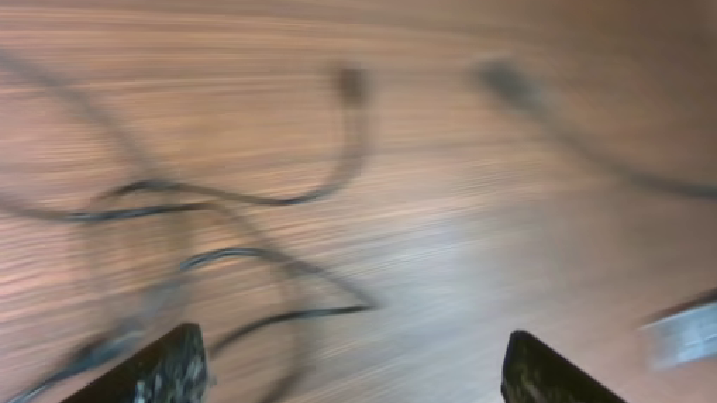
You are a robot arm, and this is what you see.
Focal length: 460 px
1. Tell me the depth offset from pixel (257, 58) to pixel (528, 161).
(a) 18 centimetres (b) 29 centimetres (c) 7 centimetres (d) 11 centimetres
(d) 11 centimetres
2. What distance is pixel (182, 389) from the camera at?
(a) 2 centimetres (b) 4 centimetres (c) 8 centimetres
(c) 8 centimetres
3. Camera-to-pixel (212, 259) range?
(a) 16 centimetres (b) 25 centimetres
(b) 25 centimetres
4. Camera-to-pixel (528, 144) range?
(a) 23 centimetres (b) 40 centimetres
(b) 40 centimetres
